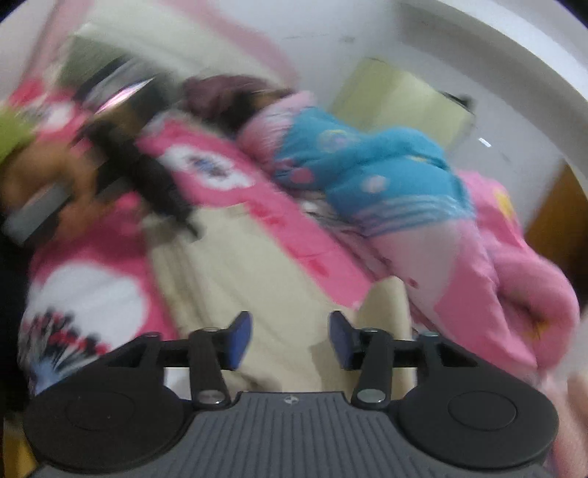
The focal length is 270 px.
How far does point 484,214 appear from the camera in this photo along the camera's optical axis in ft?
2.027

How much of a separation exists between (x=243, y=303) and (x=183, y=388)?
0.379 ft

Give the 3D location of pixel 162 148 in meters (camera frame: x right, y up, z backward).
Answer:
(-0.306, 0.245, -0.566)

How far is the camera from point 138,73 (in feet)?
1.852

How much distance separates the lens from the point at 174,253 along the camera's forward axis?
0.866 feet

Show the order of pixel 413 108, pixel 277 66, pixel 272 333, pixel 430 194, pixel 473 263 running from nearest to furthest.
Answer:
1. pixel 272 333
2. pixel 473 263
3. pixel 430 194
4. pixel 277 66
5. pixel 413 108

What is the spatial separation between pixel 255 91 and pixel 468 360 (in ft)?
3.950

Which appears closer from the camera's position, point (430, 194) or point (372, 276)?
point (430, 194)

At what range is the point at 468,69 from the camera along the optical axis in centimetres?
187.6

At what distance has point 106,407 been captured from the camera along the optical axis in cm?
4.3

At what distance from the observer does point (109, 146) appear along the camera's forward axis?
18.8 cm

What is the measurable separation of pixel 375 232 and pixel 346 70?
204.5 cm

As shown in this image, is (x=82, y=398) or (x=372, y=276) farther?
(x=372, y=276)

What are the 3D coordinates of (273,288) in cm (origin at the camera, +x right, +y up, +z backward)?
(-2.2, -4.5, -32.6)

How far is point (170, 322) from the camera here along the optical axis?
8.63 inches

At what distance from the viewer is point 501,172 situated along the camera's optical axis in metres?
1.976

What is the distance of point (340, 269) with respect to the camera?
573mm

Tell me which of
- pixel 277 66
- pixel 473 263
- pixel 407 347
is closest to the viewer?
pixel 407 347

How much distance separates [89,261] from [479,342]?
62.9 cm

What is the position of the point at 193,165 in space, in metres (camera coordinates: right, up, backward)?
(-0.227, 0.199, -0.585)

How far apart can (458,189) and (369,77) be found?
2.113 m

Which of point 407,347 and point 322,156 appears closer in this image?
point 407,347

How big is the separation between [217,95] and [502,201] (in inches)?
42.97
